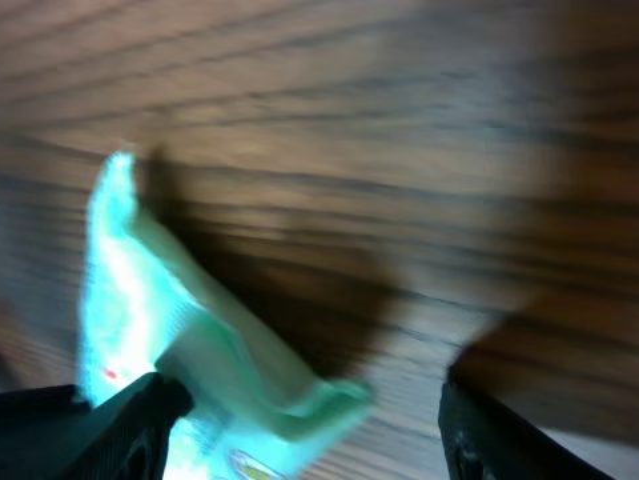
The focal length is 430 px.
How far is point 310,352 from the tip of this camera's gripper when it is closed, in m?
0.016

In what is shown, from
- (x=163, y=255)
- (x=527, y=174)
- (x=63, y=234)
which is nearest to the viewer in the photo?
(x=527, y=174)

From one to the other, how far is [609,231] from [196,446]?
0.098 metres

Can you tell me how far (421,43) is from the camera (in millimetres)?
74

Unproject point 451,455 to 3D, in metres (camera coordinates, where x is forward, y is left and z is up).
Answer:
(0.089, -0.027, -0.044)

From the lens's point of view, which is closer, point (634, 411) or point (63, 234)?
point (634, 411)

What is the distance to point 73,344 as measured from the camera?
0.160 meters

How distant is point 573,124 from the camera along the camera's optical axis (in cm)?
6.9

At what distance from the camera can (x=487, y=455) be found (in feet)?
0.237

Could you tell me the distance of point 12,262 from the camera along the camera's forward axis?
0.513ft

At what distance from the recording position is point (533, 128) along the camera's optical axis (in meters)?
0.072

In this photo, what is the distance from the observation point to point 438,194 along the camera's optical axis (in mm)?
82

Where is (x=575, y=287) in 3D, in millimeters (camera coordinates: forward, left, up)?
(78, -46, -8)

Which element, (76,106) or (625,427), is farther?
(76,106)

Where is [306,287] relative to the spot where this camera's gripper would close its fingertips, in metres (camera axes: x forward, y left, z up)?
(0.008, 0.001, 0.023)

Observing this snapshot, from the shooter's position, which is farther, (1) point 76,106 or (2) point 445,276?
(1) point 76,106

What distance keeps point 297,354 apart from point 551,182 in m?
0.071

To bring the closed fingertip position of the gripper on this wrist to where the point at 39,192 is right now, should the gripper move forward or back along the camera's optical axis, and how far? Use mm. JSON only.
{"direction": "forward", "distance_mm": 39}

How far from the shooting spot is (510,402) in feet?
0.301

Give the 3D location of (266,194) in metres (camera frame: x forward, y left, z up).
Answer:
(0.098, 0.012, 0.010)

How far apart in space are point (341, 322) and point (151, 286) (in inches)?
1.75

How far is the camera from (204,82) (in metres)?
0.094

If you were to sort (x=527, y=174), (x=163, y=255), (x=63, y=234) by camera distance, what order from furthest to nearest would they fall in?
(x=63, y=234), (x=163, y=255), (x=527, y=174)

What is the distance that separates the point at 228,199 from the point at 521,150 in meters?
0.064

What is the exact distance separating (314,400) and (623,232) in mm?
65

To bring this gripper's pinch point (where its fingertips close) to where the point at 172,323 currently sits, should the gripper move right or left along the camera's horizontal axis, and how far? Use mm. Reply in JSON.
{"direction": "left", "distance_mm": 30}

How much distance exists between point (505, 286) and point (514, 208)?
15 mm
